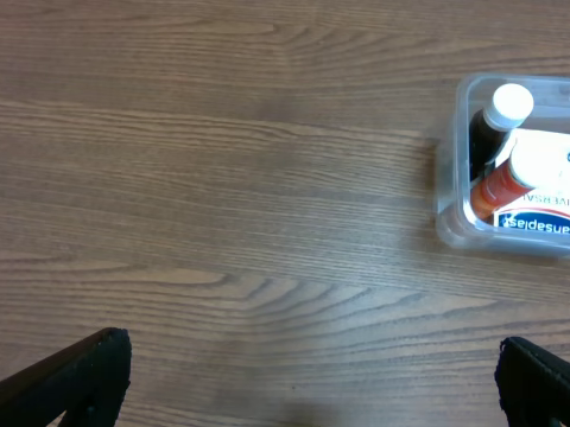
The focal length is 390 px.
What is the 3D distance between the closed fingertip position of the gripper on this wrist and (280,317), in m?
0.26

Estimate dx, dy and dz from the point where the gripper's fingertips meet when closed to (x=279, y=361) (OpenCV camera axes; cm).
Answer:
(-1.0, 9.7, 24.7)

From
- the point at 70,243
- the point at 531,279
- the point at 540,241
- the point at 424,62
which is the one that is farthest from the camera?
the point at 424,62

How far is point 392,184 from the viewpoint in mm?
376

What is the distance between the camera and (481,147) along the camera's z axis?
30.5 cm

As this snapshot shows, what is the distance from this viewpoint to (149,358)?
35.1 cm

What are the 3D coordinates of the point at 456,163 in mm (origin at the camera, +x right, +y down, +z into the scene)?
(125, -37, 272)

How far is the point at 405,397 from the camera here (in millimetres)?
325

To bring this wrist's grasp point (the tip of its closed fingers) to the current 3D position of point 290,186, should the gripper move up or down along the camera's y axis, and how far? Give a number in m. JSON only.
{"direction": "up", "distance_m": 0.060}

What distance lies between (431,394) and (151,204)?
314mm

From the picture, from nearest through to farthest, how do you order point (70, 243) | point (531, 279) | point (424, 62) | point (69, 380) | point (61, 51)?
point (69, 380) < point (531, 279) < point (70, 243) < point (424, 62) < point (61, 51)

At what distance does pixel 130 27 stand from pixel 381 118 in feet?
0.99

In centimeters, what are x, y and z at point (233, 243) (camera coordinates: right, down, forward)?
(-4.8, 2.9, 37.3)

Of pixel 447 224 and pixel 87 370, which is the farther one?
pixel 447 224

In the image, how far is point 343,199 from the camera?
376 millimetres

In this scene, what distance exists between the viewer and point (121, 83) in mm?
430

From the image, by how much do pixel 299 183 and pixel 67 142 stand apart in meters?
0.25

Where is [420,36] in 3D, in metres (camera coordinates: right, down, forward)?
(0.152, -0.198, 0.419)

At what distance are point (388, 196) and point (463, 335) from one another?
0.474ft

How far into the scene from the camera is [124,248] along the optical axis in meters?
0.38

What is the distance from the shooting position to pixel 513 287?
13.43 inches

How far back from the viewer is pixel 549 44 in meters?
0.41

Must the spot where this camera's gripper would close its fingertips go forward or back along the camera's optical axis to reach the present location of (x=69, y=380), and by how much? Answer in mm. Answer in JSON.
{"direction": "back", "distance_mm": 19}

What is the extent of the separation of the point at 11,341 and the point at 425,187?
41.2 cm

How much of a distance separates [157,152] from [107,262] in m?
0.12

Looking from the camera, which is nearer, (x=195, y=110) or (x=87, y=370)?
(x=87, y=370)

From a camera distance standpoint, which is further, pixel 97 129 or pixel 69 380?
pixel 97 129
